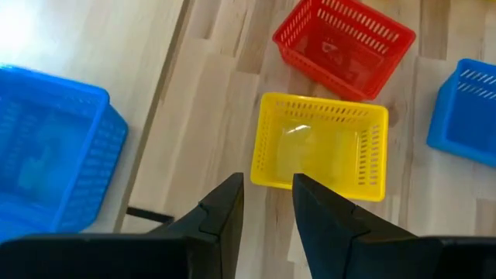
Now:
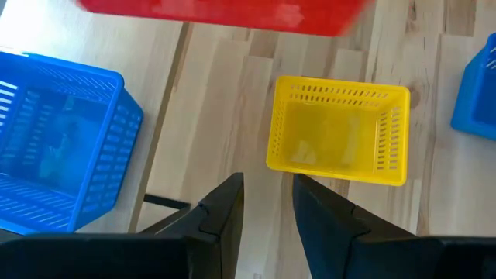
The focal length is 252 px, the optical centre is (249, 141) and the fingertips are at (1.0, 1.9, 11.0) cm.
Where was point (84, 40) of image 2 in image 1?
[71, 53]
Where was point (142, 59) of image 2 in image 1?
[130, 74]
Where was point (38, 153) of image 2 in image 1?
[17, 165]
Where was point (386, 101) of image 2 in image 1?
[366, 118]
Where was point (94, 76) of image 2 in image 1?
[79, 91]
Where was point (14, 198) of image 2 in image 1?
out of view
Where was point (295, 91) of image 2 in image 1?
[280, 107]
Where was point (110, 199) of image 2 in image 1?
[91, 213]
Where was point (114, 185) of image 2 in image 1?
[95, 199]
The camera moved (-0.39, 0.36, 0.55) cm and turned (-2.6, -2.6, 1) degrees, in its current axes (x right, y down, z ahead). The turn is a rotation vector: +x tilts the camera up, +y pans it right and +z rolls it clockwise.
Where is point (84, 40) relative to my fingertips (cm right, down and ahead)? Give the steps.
Match in image 1: (71, 53)
Lens distortion: small
With the camera's turn undone = (71, 53) rotated by (2.6, 2.6, -1) degrees = (83, 46)
Disparity in y = 46 - 40 = 6 px, too small to triangulate
Depth: about 24.2 cm
Right of the camera: about -16.2 cm
Down from the camera: about -9.9 cm
Offset = (right, down, depth) - fingertips = (-16.2, -9.9, 24.2) - (1.0, 1.9, 11.0) = (-17.2, -11.8, 13.2) cm
Between the fingers? no
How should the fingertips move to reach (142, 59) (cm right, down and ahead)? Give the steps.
Match in image 1: (130, 74)
Lens distortion: small
With the camera's turn undone = (130, 74) rotated by (2.6, 2.6, -1) degrees = (141, 65)
Disparity in y = 65 - 59 = 6 px, too small to triangulate
Depth: about 23.1 cm
Right of the camera = (x - centre x) * depth / focal length = (142 - 249) * 23.1 / 252 = -9.8 cm
Down from the camera = (y - centre y) * depth / focal length = (59 - 141) * 23.1 / 252 = -7.5 cm
Offset = (right, down, depth) - fingertips = (-9.8, -7.5, 23.1) - (1.0, 1.9, 11.0) = (-10.8, -9.4, 12.1) cm
Between the fingers? no
